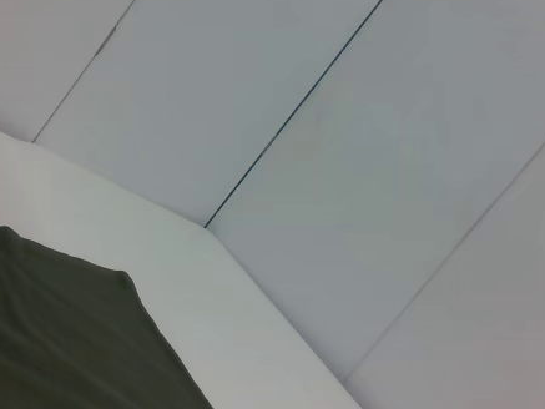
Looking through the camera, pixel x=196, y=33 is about 42.0in away.
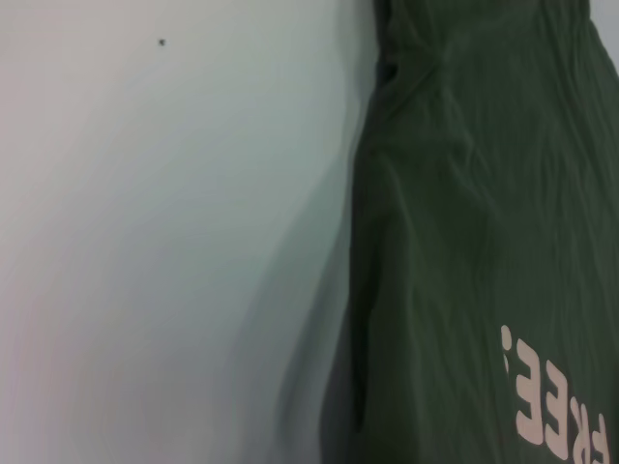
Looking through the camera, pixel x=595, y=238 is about 19.2in away.
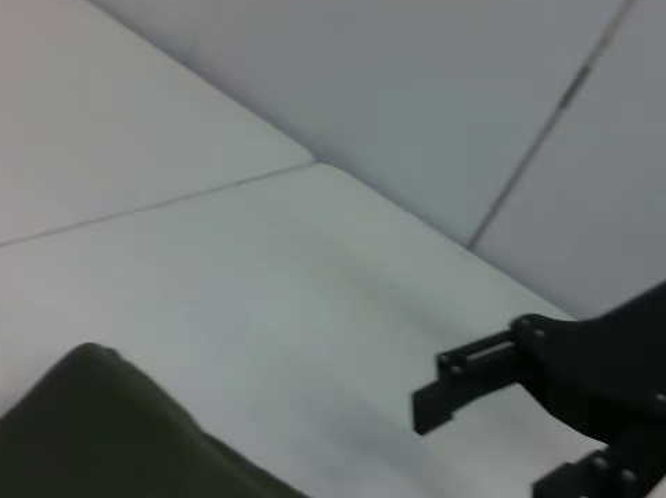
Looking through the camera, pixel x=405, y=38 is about 32.5in away.
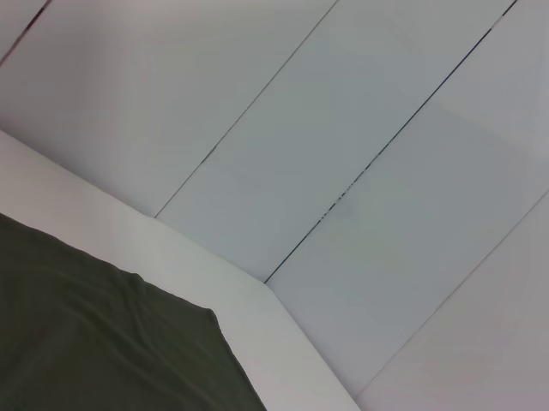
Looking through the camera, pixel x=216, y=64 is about 37.6in away.
